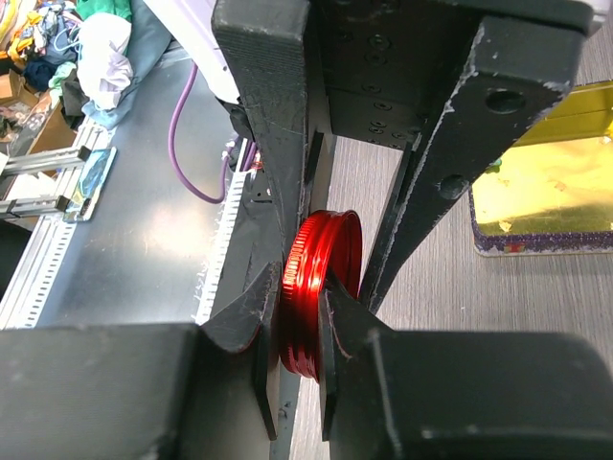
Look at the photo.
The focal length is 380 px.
<question>depth from camera for point column 552, row 296
(in inches) Return JSON.</question>
<answer>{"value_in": 14.7}</answer>
<question>From where this photo was taken, how far away is point column 521, row 148 (inches)? Return JSON.</question>
<answer>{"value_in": 17.5}</answer>
<question>Camera-to-point column 236, row 174 range (inches)? Return JSON.</question>
<answer>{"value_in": 23.7}</answer>
<question>Could you estimate how far point column 272, row 104 is from the camera (inches)? Return JSON.</question>
<answer>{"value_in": 4.1}</answer>
<question>What depth does the camera see point column 353, row 220 at (inches)? Return JSON.</question>
<answer>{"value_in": 6.0}</answer>
<question>depth from camera for point column 568, row 27
(in inches) Return JSON.</question>
<answer>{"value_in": 2.9}</answer>
